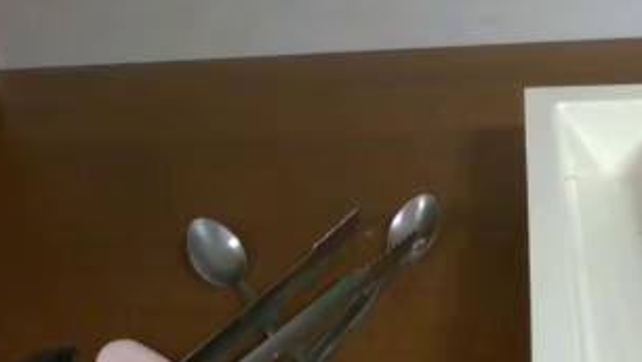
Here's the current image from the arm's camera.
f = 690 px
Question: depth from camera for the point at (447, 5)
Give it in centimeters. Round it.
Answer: 59

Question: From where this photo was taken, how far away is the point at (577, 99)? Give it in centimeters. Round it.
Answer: 39

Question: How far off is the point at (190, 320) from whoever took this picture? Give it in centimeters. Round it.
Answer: 37

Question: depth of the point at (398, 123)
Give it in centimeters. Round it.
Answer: 50

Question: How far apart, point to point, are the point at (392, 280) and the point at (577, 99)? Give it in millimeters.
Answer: 152

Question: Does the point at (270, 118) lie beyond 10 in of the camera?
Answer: Yes.

